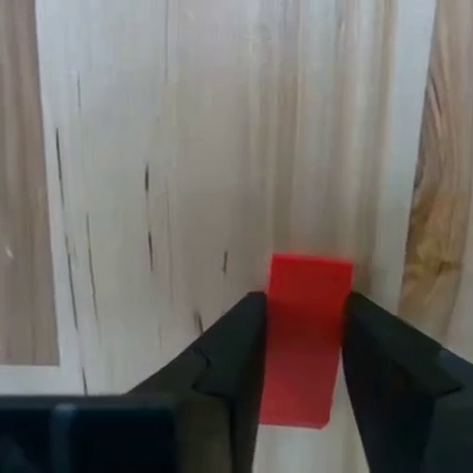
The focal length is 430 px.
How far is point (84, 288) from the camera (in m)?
0.097
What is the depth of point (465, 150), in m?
0.093
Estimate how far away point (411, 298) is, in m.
0.101
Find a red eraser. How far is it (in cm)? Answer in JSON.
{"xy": [306, 334], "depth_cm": 9.4}
